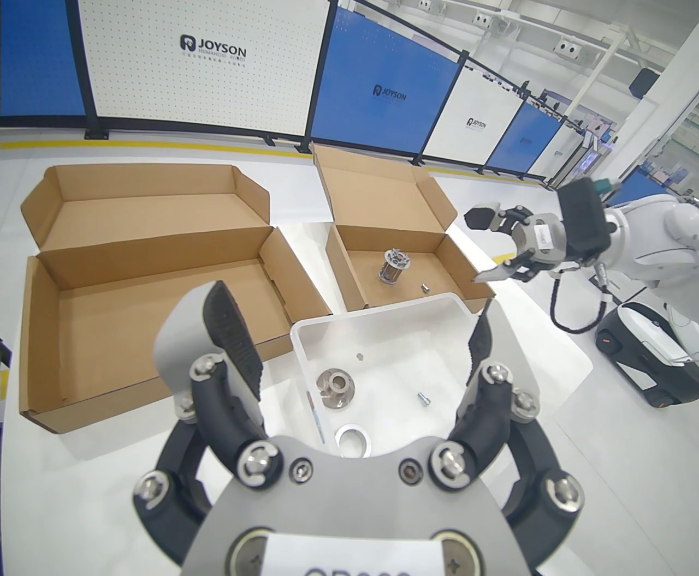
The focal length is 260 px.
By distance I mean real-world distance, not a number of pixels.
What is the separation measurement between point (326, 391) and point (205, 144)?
2.114m

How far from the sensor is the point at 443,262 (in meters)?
0.665

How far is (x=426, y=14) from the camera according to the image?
3.193 meters

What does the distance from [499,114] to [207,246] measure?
3.416 m

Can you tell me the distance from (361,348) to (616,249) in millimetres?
374

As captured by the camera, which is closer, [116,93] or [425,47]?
[116,93]

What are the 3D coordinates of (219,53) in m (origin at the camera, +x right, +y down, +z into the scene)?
(-0.769, -1.421, 1.481)

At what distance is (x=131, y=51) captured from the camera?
4.332ft

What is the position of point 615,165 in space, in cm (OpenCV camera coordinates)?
(390.0, -179.2, 346.8)

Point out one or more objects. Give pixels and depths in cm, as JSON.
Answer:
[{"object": "tray", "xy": [382, 311], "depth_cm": 39.4}]

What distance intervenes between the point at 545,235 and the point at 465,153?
3113mm

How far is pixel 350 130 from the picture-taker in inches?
85.41

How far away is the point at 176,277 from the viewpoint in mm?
421

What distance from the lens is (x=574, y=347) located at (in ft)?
2.016

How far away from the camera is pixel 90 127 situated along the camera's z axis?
1511 mm

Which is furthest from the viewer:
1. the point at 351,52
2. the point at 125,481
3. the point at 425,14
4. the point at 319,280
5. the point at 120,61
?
the point at 425,14

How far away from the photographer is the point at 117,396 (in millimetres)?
264

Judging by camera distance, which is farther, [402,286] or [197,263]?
[402,286]
